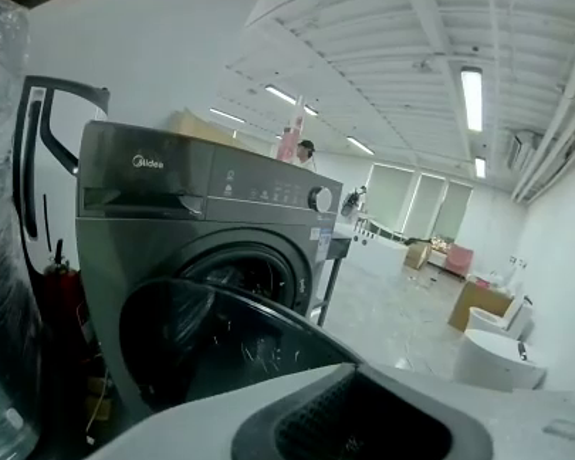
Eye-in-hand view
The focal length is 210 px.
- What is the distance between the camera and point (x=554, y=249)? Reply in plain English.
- Looking through the camera, point (x=554, y=249) is about 1.23 meters away.
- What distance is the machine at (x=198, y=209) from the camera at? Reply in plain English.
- Seen from the camera, the machine at (x=198, y=209) lies at a depth of 0.38 meters.
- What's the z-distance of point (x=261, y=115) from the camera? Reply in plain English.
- The camera is separated from point (x=261, y=115) by 5.28 meters.
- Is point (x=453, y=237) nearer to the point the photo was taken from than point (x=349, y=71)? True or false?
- False.
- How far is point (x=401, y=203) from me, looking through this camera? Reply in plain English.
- Point (x=401, y=203) has a depth from the camera of 4.80 meters.
